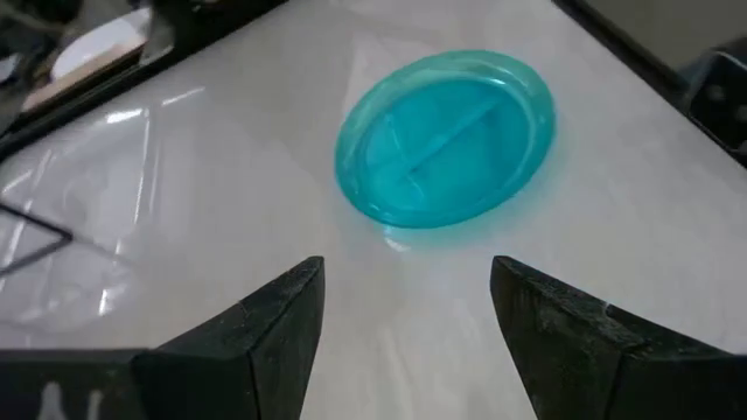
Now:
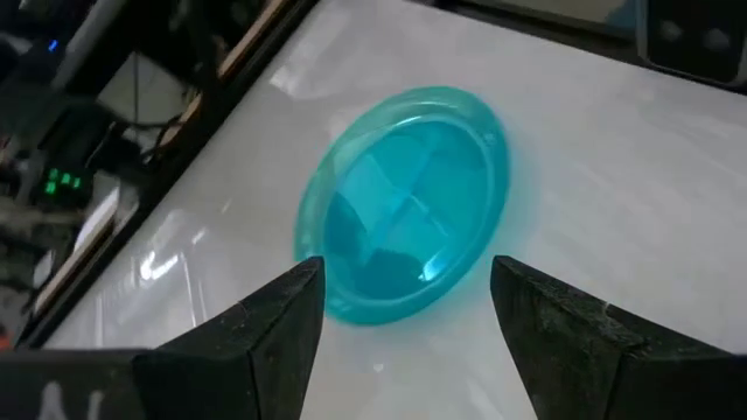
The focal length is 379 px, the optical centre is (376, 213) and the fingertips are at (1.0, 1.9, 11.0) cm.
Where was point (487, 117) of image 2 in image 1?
[546, 102]
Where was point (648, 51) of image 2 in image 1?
[691, 104]
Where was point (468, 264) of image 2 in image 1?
[485, 208]
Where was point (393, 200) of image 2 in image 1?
[436, 137]
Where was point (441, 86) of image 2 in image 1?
[518, 60]
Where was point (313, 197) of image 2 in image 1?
[367, 106]
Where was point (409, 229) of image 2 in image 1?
[440, 167]
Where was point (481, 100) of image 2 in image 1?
[546, 86]
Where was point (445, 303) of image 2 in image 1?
[456, 232]
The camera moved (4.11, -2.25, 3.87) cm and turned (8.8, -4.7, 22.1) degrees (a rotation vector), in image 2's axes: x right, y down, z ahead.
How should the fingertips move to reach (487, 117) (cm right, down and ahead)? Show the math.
Match in image 1: (546, 102)
Lens distortion: small
Without the rotation = (546, 102) rotated by (-8.8, 4.7, -22.1) degrees = (532, 99)
Shift in x = 532 − 487 = 45 px
Pixels from centre = 532 − 376 = 156 px
Depth = (focal length × move right − pixels from centre × move ahead) ÷ shift = (379 × 4.11 − 156 × 3.87) ÷ 45 = (1557.69 − 603.72) ÷ 45 = 953.97 ÷ 45 = 21.2 cm
Right of the camera = (x − centre x) × depth ÷ focal length = (487 − 376) × 21.2 ÷ 379 = 6.2 cm
Down from the camera = (y − centre y) × depth ÷ focal length = (117 − 213) × 21.2 ÷ 379 = -5.4 cm
Offset = (right, down, depth) − fingertips = (6.2, -5.4, 21.2) − (1.0, 1.9, 11.0) = (5.2, -7.3, 10.2) cm
Would closing now pinch that exact spot? no
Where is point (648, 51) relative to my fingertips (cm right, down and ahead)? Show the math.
Match in image 1: (691, 104)
Lens distortion: small, but the shift is too small to rely on once the turn is undone
Depth ≈ 16.5 cm
Right of the camera ≈ 12.0 cm
Down from the camera ≈ -7.2 cm
Offset = (right, down, depth) − fingertips = (12.0, -7.2, 16.5) − (1.0, 1.9, 11.0) = (11.0, -9.1, 5.5) cm
Would closing now pinch that exact spot? no
